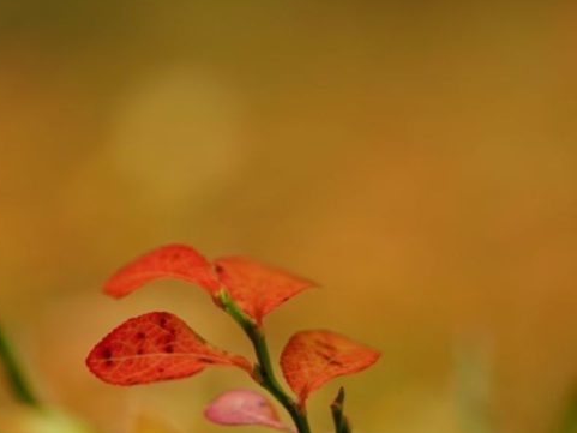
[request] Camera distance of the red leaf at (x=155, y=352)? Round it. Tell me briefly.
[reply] It's about 10 inches away.
